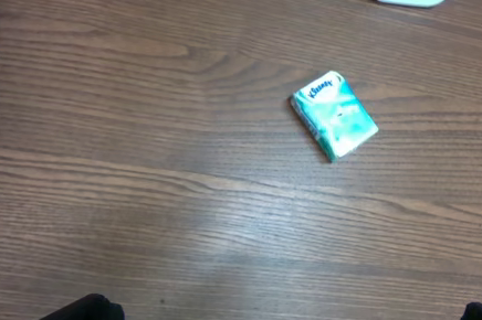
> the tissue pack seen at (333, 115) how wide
approximately 5.5 cm
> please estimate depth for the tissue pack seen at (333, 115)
approximately 33.7 cm
